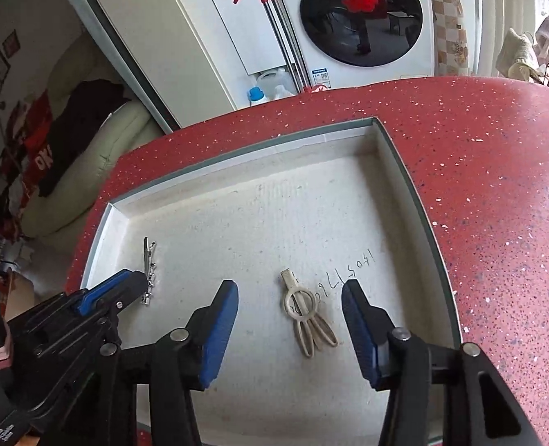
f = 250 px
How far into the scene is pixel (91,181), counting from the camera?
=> 0.696m.
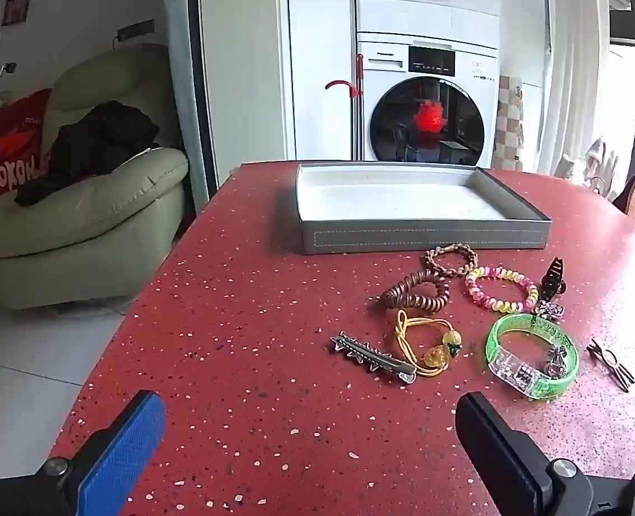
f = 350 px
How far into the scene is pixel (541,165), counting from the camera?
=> 1.233m.
